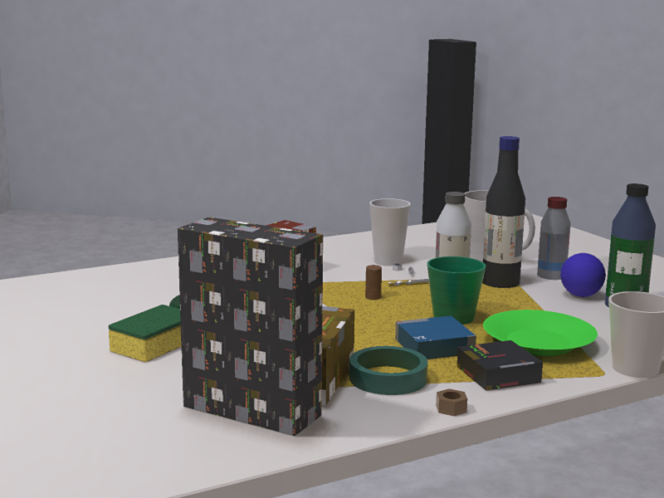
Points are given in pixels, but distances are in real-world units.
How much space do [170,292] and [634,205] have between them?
2.279ft

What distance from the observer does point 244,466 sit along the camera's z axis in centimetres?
96.9

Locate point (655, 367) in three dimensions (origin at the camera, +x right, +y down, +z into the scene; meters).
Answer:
(0.394, 0.144, 1.192)

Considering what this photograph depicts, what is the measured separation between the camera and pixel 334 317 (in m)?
1.18

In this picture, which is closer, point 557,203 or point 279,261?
point 279,261

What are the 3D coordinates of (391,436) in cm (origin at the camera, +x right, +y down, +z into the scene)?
(6.3, 19.9, 103.4)

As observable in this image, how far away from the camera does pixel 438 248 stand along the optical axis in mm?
1506

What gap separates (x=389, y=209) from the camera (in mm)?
1593

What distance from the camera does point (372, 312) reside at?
4.618ft

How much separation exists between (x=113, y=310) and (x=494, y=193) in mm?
595

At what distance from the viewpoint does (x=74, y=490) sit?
0.92 m

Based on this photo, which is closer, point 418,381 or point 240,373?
point 240,373

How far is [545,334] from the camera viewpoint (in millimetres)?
1320

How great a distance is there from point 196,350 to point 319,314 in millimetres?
144

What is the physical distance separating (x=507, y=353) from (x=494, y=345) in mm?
27

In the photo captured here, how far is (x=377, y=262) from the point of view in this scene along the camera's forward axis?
163.8cm

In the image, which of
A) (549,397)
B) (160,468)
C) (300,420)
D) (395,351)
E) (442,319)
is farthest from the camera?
(442,319)
